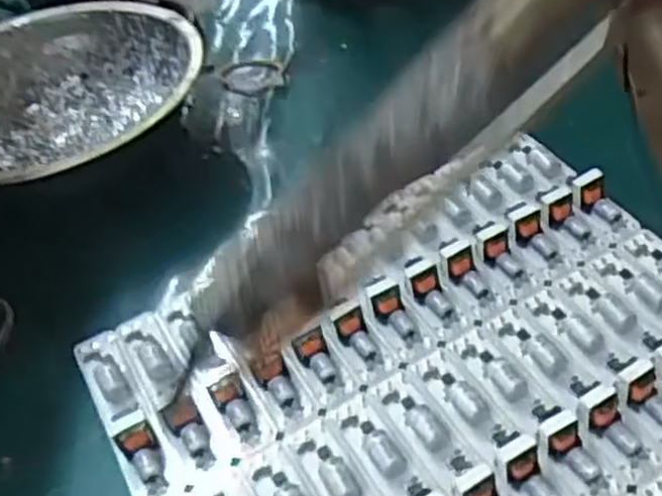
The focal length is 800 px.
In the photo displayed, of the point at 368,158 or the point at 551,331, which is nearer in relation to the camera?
the point at 368,158

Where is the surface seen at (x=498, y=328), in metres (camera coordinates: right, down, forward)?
(0.057, 0.027, 0.265)

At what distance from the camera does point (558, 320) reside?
0.26 metres

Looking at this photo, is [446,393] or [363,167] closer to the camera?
[363,167]

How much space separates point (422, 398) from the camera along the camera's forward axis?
0.25 m

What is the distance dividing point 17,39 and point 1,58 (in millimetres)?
12

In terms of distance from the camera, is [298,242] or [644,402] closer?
[298,242]

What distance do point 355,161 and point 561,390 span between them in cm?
14.5

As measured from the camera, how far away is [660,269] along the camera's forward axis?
267 millimetres

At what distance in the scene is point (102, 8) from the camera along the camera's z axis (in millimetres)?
410

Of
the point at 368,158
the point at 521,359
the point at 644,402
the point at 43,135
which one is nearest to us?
the point at 368,158

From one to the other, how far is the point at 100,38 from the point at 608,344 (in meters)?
0.29

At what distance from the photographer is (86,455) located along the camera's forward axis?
264mm

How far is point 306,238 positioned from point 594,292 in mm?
168

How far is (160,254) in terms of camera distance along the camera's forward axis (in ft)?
1.19

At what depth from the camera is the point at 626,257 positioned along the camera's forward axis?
276 mm

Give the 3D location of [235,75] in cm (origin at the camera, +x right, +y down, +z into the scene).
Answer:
(-4.7, -8.7, 41.7)

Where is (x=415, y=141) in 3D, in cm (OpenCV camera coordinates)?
(1.4, -1.7, 12.7)

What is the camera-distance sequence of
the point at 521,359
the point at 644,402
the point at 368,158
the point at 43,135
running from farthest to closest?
1. the point at 43,135
2. the point at 521,359
3. the point at 644,402
4. the point at 368,158

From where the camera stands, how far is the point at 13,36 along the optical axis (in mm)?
410

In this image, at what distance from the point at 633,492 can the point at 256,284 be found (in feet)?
0.47

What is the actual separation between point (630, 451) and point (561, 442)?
0.065 ft

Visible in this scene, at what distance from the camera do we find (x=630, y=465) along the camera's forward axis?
0.724 feet
